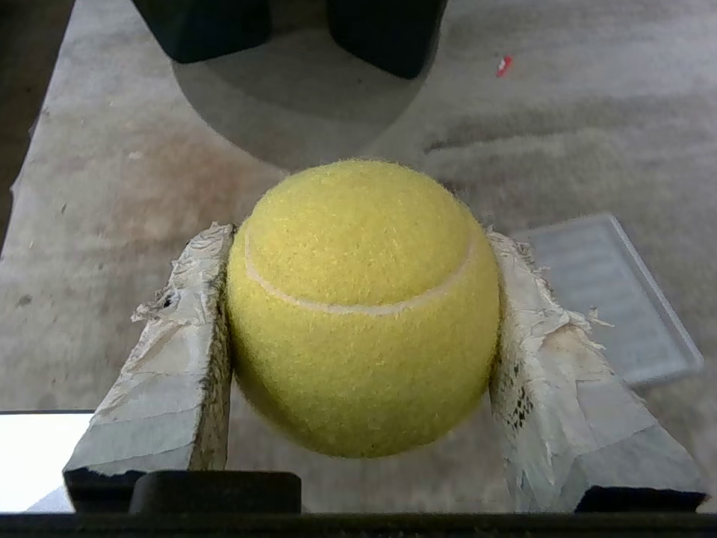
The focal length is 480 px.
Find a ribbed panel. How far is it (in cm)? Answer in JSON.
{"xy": [612, 299], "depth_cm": 71.5}
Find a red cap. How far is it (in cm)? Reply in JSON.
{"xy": [503, 66], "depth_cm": 96.6}
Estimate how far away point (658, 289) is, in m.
0.710
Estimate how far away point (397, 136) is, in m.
0.905
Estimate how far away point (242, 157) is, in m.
0.919
